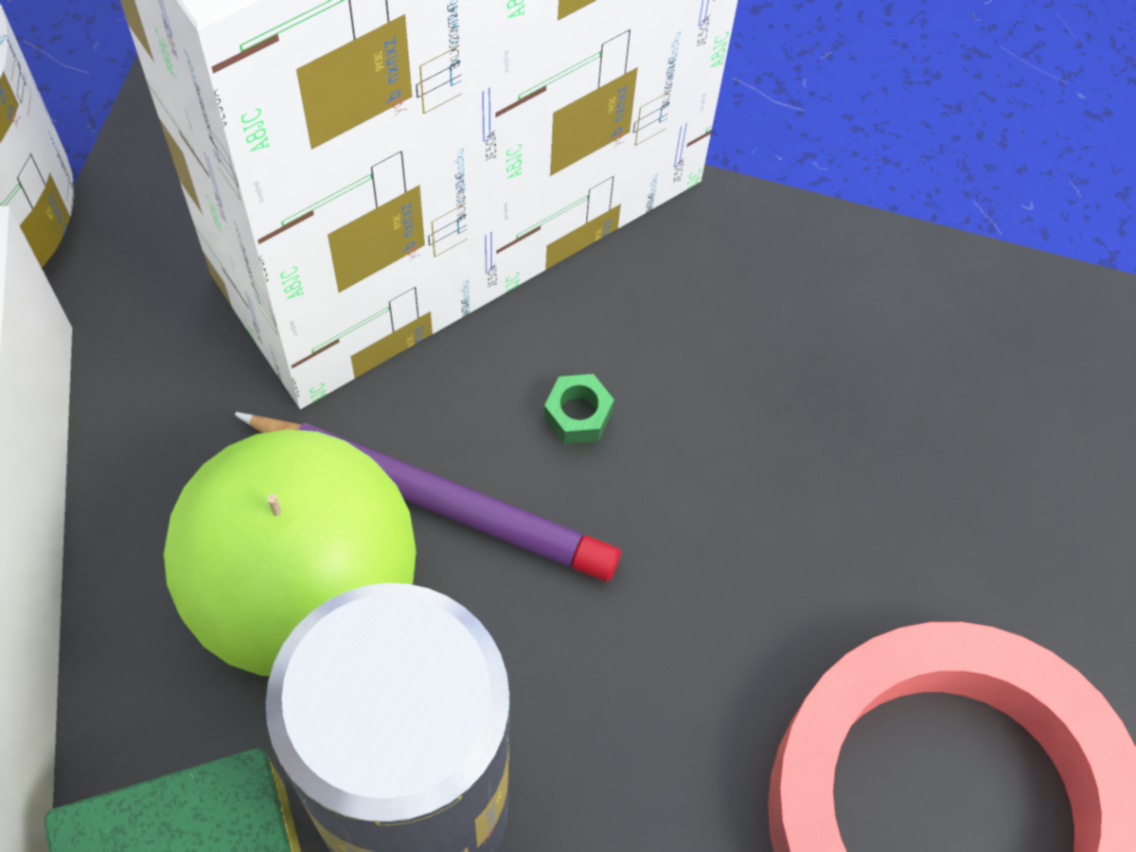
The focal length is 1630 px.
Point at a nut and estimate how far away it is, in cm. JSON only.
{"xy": [583, 391], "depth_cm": 52.7}
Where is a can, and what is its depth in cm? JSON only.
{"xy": [394, 722], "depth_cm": 35.1}
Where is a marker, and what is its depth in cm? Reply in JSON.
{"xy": [479, 509], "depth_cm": 50.3}
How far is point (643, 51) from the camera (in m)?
0.470
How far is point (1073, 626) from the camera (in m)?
0.506
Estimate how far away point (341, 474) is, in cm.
45.3
